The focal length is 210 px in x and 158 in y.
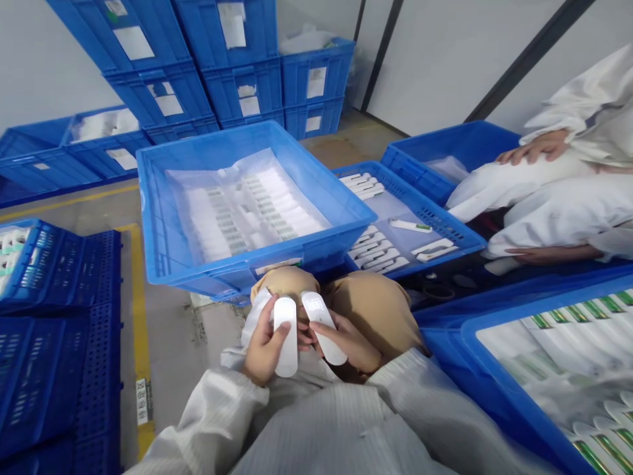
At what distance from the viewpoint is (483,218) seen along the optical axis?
1186mm

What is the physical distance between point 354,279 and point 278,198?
41.1 cm

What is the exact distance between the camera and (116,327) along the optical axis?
2.259 ft

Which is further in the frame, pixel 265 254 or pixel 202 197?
pixel 202 197

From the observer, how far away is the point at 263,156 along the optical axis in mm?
694

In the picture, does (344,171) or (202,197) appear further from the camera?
(344,171)

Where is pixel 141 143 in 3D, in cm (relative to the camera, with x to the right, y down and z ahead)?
(-101.4, -72.9, 102.9)

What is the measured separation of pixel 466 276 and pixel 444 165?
0.93 meters

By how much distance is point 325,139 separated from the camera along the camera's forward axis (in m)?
1.59

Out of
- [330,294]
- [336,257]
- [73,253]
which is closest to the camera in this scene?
[330,294]

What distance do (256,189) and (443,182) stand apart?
742mm

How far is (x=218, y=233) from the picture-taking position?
56.1cm

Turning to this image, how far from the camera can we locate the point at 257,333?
308mm

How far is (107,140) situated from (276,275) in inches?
56.18

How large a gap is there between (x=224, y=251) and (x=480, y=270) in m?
1.01

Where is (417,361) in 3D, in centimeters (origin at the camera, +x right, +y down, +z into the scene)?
(13.2, 22.2, 30.9)

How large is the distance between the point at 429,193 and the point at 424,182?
0.07m

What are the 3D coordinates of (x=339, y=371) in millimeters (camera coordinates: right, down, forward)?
(33, 276, 332)

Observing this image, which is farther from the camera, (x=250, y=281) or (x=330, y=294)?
(x=250, y=281)

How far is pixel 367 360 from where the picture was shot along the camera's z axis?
31.1 centimetres

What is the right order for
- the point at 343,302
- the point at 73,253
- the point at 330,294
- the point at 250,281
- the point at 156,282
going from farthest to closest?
the point at 73,253, the point at 250,281, the point at 330,294, the point at 343,302, the point at 156,282

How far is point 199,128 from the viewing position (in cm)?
111.1

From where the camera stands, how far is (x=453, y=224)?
2.648ft
